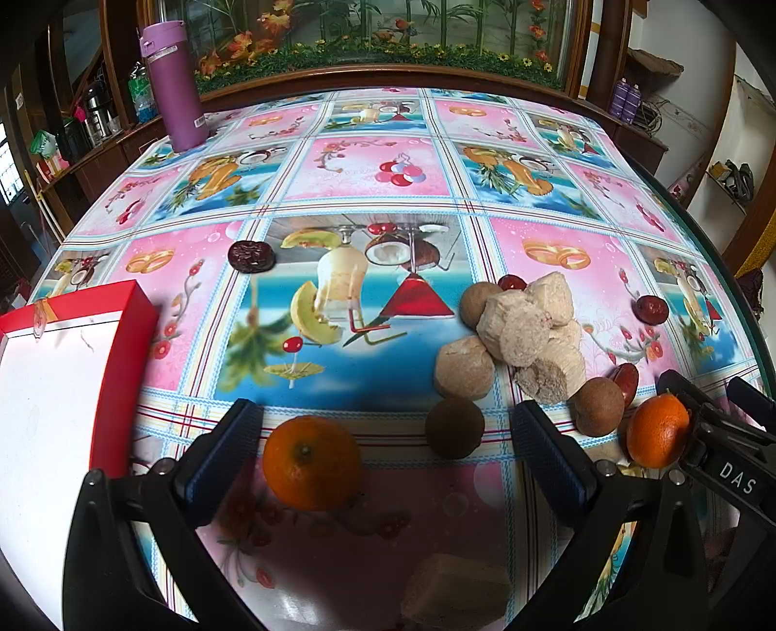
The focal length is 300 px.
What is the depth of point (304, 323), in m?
0.137
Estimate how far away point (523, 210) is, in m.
0.194
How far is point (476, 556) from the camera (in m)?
0.078
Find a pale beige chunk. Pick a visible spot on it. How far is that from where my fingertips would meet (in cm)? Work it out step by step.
Where the fingertips would meet: at (384, 398), depth ≈ 13.1 cm
Pale beige chunk: at (464, 371), depth ≈ 10.8 cm
Ahead = object depth - fingertip depth = 10.8 - 13.1 = -2.3 cm
Right of the fingertips ≈ 3.0 cm
Down from the fingertips ≈ -1.6 cm
Distance = √(ahead² + right² + down²) = √((-2.3)² + 3.0² + (-1.6)²) = 4.1 cm
